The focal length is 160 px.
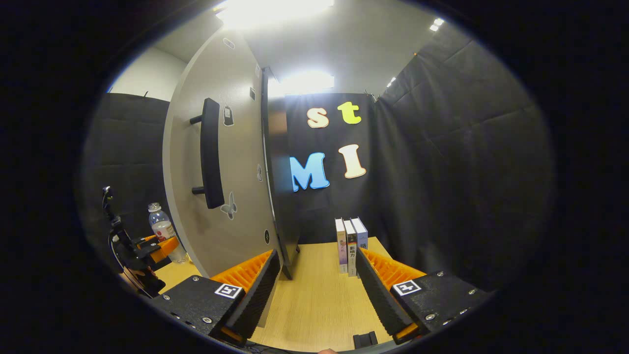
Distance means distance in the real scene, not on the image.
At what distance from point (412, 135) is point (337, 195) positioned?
67.4 centimetres

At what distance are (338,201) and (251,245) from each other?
85.7cm

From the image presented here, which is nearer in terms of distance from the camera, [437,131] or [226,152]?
[226,152]

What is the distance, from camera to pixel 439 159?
56.3 cm

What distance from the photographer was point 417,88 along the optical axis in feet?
1.91

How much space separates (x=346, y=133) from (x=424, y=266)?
116.1 cm

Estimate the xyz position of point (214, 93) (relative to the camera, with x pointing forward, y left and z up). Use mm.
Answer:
(174, 159, 157)

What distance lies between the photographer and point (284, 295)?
1.344ft

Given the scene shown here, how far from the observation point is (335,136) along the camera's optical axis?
1.16m

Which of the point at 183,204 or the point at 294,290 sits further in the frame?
the point at 294,290

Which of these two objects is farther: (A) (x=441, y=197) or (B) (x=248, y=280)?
(A) (x=441, y=197)

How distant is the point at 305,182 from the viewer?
1.11 m

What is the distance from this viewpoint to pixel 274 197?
0.43 meters

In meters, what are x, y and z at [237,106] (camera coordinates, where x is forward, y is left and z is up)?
(0.260, 0.161, 0.174)

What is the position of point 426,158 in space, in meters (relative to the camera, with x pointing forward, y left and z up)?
(0.660, -0.586, 0.133)

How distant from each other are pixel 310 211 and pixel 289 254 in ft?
2.03

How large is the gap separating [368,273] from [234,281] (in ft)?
0.34

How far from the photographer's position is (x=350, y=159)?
1.11 m

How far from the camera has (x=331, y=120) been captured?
1.19m

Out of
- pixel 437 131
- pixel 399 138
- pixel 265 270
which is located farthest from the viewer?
pixel 399 138

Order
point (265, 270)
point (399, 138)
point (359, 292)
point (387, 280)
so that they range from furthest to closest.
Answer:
point (399, 138) → point (359, 292) → point (265, 270) → point (387, 280)

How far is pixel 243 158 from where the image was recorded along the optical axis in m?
0.29

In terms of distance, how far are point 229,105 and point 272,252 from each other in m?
0.28
